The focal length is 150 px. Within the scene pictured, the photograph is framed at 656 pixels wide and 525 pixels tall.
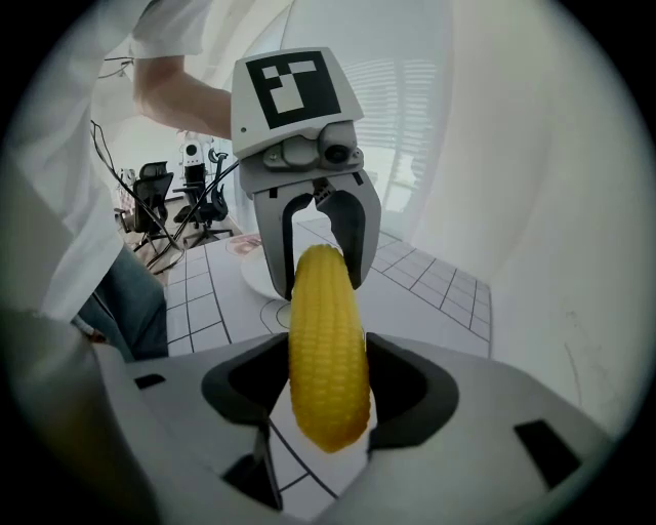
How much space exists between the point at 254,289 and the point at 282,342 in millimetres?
170

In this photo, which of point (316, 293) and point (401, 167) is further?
point (401, 167)

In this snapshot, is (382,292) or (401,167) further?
(401,167)

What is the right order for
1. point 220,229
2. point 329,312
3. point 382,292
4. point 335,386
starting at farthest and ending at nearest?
point 220,229 → point 382,292 → point 329,312 → point 335,386

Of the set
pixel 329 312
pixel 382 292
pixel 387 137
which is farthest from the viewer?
pixel 387 137

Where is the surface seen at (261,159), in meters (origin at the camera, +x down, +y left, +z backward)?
(-0.076, 0.050, -0.101)

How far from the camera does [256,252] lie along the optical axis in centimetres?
31.6

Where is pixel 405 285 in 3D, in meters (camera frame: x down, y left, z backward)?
(0.054, -0.159, -0.295)

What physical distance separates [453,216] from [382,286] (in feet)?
0.980

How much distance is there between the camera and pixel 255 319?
19.9cm

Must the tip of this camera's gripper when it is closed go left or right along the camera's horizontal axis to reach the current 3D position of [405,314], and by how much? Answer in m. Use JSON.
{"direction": "right", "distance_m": 0.135}

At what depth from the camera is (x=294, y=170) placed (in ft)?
0.350

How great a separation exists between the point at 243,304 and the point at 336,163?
22.7cm

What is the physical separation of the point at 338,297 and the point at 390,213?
48.5 centimetres

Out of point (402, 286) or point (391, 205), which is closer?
point (402, 286)

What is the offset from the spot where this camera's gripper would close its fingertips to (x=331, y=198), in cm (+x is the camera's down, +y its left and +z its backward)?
(-11.3, -1.1, -4.1)

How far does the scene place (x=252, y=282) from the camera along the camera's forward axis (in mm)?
243

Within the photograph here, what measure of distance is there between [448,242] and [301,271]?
451 millimetres

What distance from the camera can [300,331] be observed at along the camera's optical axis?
85 millimetres

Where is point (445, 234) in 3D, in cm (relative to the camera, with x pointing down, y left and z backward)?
(-7.1, -33.7, -37.8)

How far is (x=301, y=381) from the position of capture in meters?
0.064

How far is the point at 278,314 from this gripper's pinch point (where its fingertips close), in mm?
126

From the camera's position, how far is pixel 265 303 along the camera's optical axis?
22.5 centimetres

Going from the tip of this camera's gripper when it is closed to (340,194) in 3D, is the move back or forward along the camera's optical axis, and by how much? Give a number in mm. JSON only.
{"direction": "forward", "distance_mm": 28}

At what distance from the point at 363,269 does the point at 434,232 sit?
0.389 m

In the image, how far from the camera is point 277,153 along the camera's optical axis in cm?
9.6

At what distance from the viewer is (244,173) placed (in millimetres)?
100
